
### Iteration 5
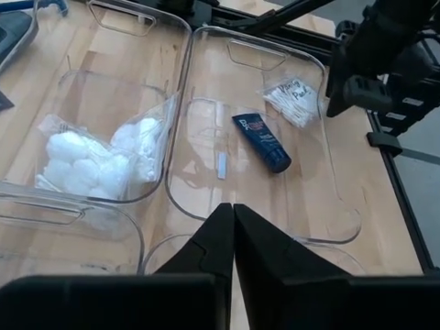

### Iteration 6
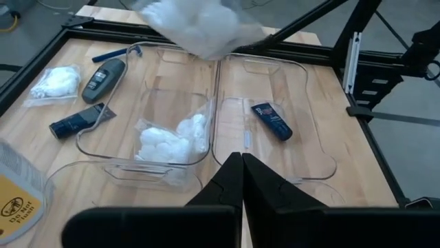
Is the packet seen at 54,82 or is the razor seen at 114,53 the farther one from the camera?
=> The razor.
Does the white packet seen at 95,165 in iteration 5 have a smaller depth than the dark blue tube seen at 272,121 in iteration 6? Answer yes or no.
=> Yes.
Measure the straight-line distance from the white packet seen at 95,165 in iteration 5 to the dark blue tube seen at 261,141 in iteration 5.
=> 21.8 centimetres.
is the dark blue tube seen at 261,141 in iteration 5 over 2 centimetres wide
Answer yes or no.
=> Yes.
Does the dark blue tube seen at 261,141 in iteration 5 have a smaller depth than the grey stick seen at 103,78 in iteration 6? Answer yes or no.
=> Yes.
